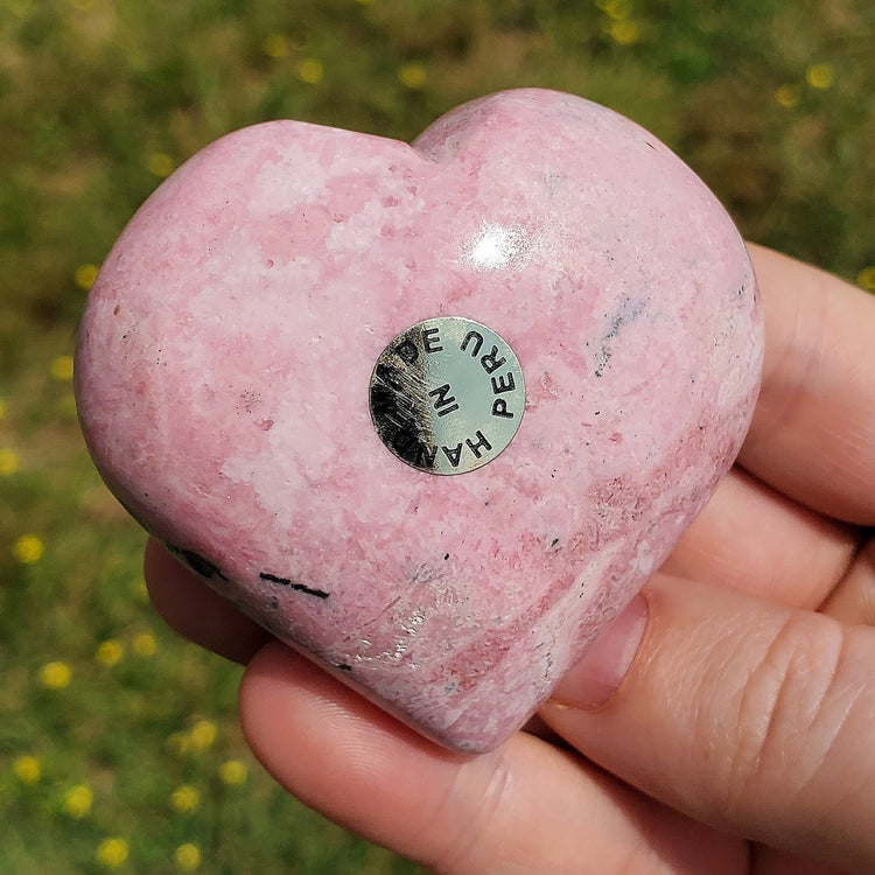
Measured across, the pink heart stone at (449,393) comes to 62 mm.
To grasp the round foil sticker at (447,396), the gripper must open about 14 mm.
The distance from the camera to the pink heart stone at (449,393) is 130 mm.
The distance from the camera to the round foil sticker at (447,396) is 130 mm.
